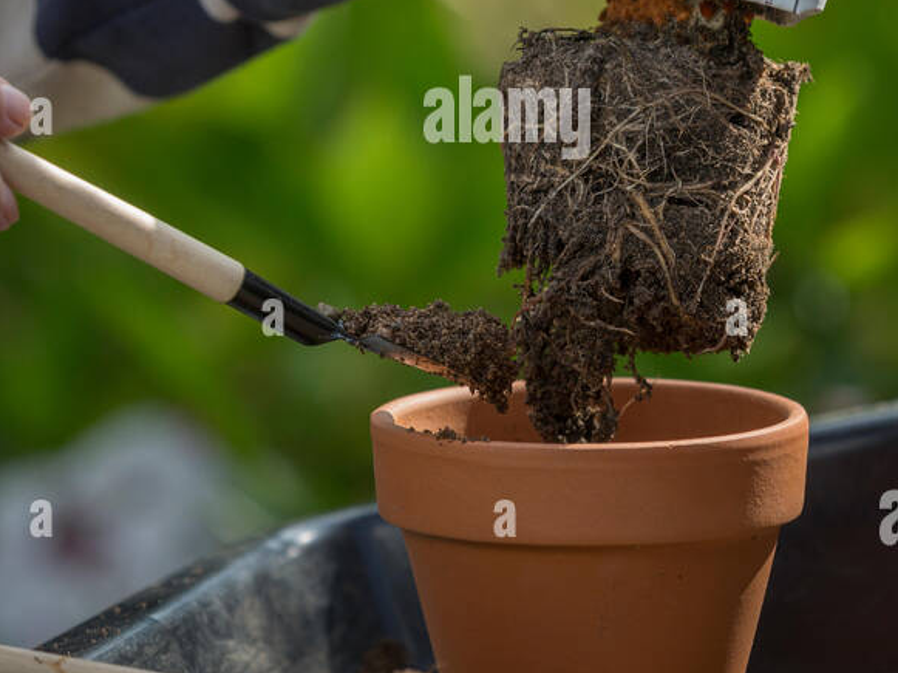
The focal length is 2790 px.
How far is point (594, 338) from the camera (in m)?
0.755
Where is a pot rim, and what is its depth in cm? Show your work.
Location: (589, 480)
Endpoints: (377, 480), (802, 480)
Size in pixels = 802 - 377 = 425 px
True size ≈ 11.2 cm
Depth = focal length · true size / size in pixels = 2790 · 11.2 / 425 = 73.5 cm
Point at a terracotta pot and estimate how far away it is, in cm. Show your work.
Location: (592, 550)
Endpoints: (414, 570), (796, 514)
Size in pixels = √((796 - 414)² + (570 - 514)²) = 386 px
True size ≈ 10.3 cm
Depth = focal length · true size / size in pixels = 2790 · 10.3 / 386 = 74.4 cm
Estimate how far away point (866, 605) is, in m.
0.821
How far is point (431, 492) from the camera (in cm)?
74.8
